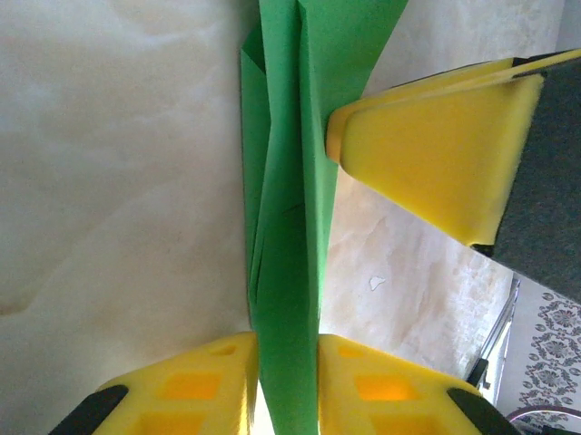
1. Determine whether the spot at (456, 368) or the spot at (199, 32) is closer to the camera. Format: JSON
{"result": "spot at (199, 32)"}
2. Calculate the distance from the spot at (307, 391) to the spot at (456, 368). (in inches) Format: JSON
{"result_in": 11.7}
3. The spot at (335, 84) further away than the spot at (459, 220)? Format: JSON
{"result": true}
